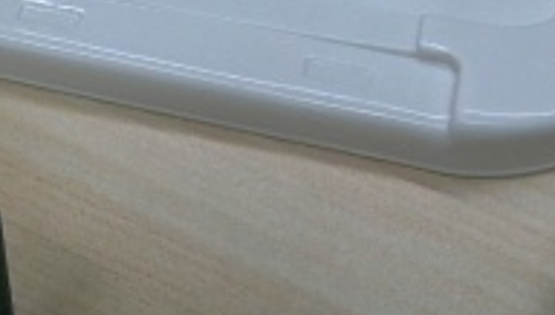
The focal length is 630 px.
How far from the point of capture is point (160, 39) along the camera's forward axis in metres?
0.112

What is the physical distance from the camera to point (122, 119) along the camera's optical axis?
11.6cm

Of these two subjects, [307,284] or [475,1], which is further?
[475,1]

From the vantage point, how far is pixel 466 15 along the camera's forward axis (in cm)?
12.3

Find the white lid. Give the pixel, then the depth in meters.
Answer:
[284, 4], 0.121 meters

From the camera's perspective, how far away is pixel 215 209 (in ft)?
0.351

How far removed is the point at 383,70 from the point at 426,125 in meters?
0.012

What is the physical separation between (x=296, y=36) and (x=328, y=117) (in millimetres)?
16

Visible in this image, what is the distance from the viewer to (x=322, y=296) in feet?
0.327

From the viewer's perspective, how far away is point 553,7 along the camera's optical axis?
0.124 metres

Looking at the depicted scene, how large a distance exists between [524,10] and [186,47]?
0.215 ft

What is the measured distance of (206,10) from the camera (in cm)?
11.8

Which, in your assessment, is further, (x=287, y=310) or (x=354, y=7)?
(x=354, y=7)

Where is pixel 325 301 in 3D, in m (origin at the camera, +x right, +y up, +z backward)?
(0.008, -0.023, -0.099)

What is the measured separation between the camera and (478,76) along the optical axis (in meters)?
0.107

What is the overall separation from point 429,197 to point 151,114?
0.171 ft

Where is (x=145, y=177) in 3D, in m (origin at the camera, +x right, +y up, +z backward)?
(-0.023, -0.004, -0.110)
